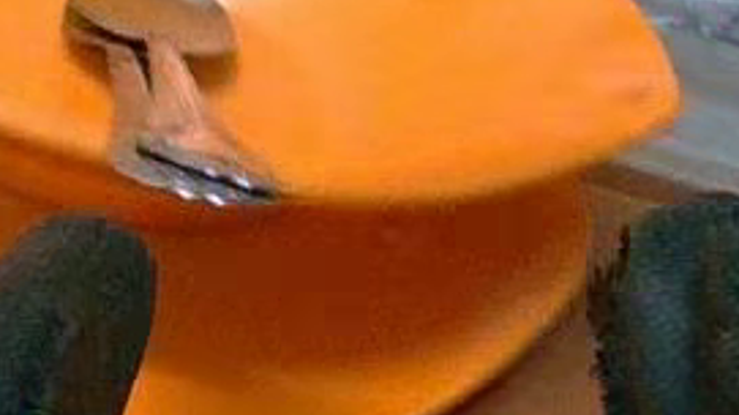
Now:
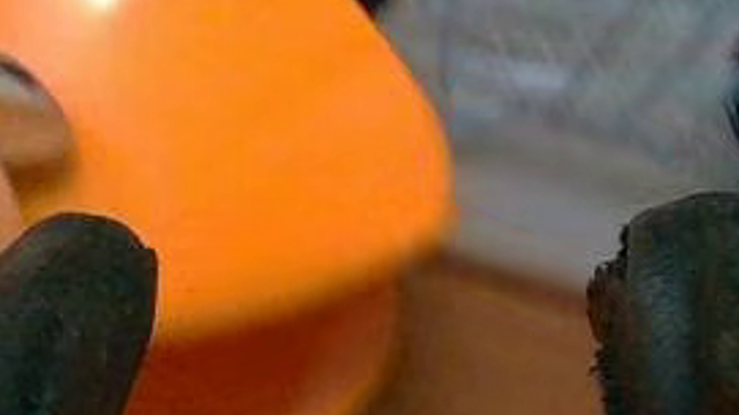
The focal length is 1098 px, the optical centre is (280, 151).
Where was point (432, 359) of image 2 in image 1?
hidden
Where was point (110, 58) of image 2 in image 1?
out of view
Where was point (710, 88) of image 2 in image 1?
out of view
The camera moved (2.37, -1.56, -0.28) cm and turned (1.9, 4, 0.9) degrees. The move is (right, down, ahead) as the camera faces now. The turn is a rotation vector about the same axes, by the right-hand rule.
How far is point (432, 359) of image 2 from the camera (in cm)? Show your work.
Same point in image 1: hidden, so can't triangulate
Depth by eye ≈ 25.5 cm
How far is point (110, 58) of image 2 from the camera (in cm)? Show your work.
Same point in image 1: out of view, so can't triangulate
Depth by eye ≈ 27.9 cm
